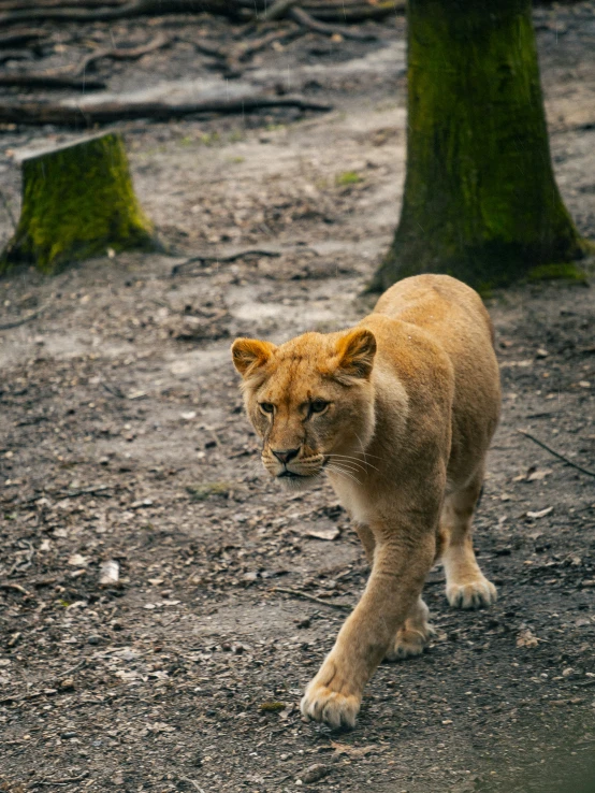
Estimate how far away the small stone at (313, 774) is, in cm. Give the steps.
Opposite edges: (296, 783), (324, 764)
Actual span ≈ 12.6 cm
Apparent span = √((324 - 296)² + (783 - 764)²) = 34 px
Focal length ≈ 2020 px
Depth = focal length × actual span / apparent span = 2020 × 12.6 / 34 = 748.6 cm
